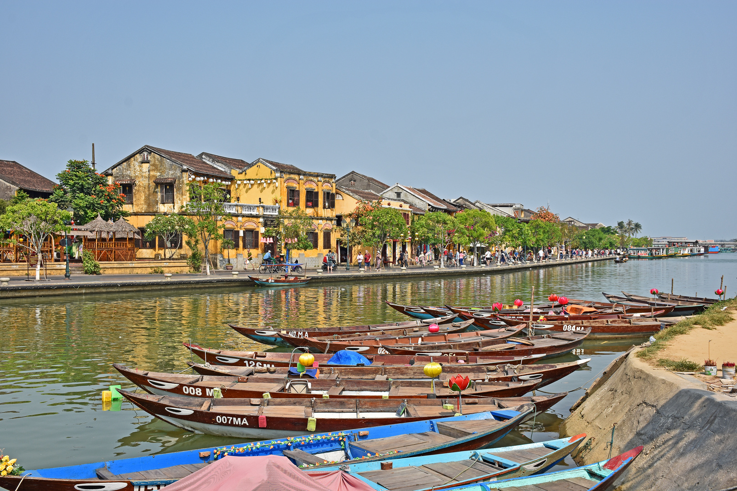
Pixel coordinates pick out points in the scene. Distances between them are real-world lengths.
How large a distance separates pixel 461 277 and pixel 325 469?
4606cm

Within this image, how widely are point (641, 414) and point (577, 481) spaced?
2395mm

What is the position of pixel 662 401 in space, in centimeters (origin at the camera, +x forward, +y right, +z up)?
(906, 460, -245)

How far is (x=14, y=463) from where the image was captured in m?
7.03

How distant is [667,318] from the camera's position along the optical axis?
23.2m

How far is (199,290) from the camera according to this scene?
3553cm

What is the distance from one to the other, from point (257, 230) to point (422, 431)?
3918 cm

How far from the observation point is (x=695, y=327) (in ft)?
49.2

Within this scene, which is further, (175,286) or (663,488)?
(175,286)

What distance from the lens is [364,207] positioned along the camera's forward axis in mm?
51844

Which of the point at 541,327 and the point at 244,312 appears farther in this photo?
the point at 244,312

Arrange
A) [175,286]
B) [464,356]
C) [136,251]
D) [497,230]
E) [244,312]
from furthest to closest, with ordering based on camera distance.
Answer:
[497,230], [136,251], [175,286], [244,312], [464,356]

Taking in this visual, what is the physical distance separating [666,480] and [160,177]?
43.2 meters

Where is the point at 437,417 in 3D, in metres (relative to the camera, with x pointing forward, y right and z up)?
(9.80, 1.17, -2.91)

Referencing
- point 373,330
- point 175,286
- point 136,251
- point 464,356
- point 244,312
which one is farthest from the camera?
point 136,251

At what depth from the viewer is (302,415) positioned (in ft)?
32.8

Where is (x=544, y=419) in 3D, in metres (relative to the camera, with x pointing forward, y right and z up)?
(12.14, 3.70, -3.66)

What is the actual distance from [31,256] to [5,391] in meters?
27.6

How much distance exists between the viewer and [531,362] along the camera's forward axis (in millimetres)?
14773

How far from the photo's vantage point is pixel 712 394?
8500mm

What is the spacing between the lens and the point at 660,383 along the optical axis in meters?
9.46

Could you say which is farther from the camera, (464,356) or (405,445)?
(464,356)

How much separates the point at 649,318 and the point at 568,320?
11.9ft
